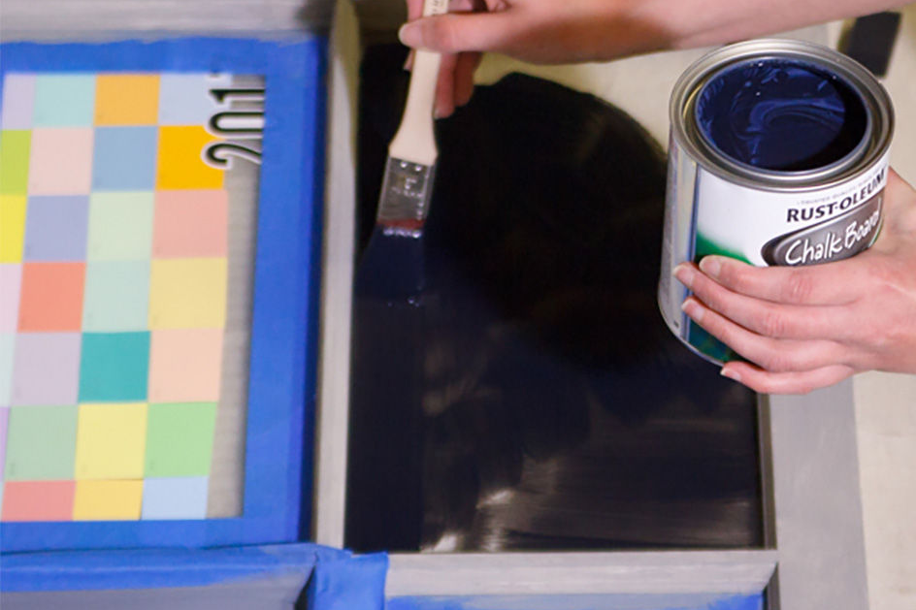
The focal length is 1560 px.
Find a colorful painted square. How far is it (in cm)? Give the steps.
Position in the image: (112, 440)
Opposite edges: (94, 478), (126, 404)
Apparent size = sqrt((126 - 94)^2 + (478 - 404)^2) = 81 px
Real size ≈ 5.0 cm
Depth = focal length * real size / apparent size = 1560 * 5.0 / 81 = 96.3 cm
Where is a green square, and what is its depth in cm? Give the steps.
Position in the image: (179, 438)
Opposite edges: (157, 477), (199, 401)
Apparent size = sqrt((199 - 157)^2 + (477 - 401)^2) = 87 px
Real size ≈ 5.3 cm
Depth = focal length * real size / apparent size = 1560 * 5.3 / 87 = 95.0 cm
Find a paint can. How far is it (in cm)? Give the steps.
Position in the image: (771, 164)
Opposite edges: (672, 330), (837, 53)
Apparent size = sqrt((837 - 672)^2 + (330 - 53)^2) = 322 px
Real size ≈ 15.7 cm
Depth = focal length * real size / apparent size = 1560 * 15.7 / 322 = 76.1 cm
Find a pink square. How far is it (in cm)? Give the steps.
Position in the image: (191, 223)
Opposite edges: (152, 234), (228, 212)
Apparent size = sqrt((228 - 152)^2 + (234 - 212)^2) = 79 px
Real size ≈ 5.1 cm
Depth = focal length * real size / apparent size = 1560 * 5.1 / 79 = 100.7 cm
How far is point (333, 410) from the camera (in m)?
0.94
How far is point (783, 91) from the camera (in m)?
0.76
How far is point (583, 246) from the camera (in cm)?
101.0
